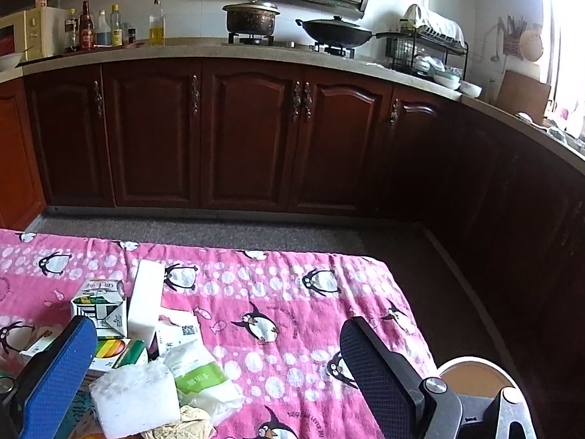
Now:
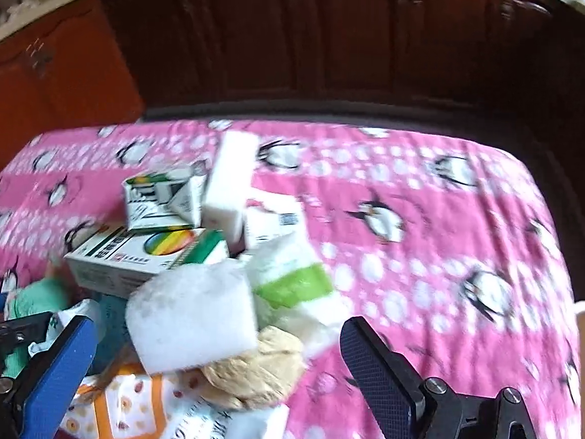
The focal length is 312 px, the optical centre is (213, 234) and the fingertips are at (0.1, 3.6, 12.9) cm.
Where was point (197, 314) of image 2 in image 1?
[143, 396]
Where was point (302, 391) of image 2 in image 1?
out of view
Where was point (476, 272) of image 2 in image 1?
[339, 357]
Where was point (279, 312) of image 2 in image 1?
[189, 396]
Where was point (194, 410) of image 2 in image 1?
out of view
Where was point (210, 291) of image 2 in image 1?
[150, 381]
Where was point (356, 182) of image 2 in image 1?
[240, 298]
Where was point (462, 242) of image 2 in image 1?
[326, 336]
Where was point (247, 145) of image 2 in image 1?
[157, 273]
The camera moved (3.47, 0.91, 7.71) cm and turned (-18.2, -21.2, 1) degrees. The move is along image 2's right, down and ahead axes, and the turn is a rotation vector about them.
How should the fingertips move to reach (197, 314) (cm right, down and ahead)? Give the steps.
In image 1: (143, 396)
Lens distortion: too large to triangulate
Estimated depth ≈ 13.4 cm
Right of the camera = (x - centre x) · depth / focal length = (197 - 213) · 13.4 / 312 = -0.7 cm
Down from the camera = (y - centre y) · depth / focal length = (314 - 234) · 13.4 / 312 = 3.4 cm
Offset = (right, down, depth) - fingertips = (-0.7, 3.4, 13.4) - (0.1, 3.6, 12.9) = (-0.8, -0.2, 0.5) cm
Between the fingers? yes
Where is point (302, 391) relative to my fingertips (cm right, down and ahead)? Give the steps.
In image 1: out of view, so can't triangulate
Estimated depth ≈ 17.4 cm
Right of the camera ≈ 5.6 cm
Down from the camera ≈ 10.0 cm
Offset = (right, down, depth) - fingertips = (5.6, 10.0, 17.4) - (0.1, 3.6, 12.9) = (5.5, 6.4, 4.5) cm
Between the fingers? no
